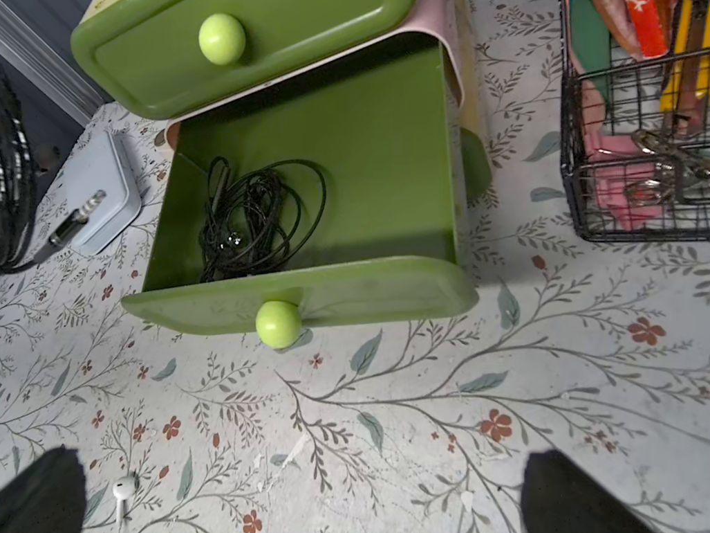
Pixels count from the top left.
[request] Tell me which of pixel (310, 5) and pixel (441, 524) sits nearer to the lens.
(1) pixel (310, 5) (2) pixel (441, 524)
[reply] 1
[request] Tell me which of pixel (550, 301) and pixel (182, 450) sits nearer to the lens.
(1) pixel (550, 301) (2) pixel (182, 450)
[reply] 1
[request] Tell me which of pixel (675, 210) and pixel (196, 387) sits nearer to the lens.
(1) pixel (196, 387) (2) pixel (675, 210)
[reply] 2
[request] Judging from the image, how far is pixel (182, 450) from pixel (310, 5)?
(1) 181 mm (2) 309 mm
[reply] 2
[request] How far from the camera would you say pixel (621, 433) is?
(1) 409 mm (2) 256 mm
[reply] 2
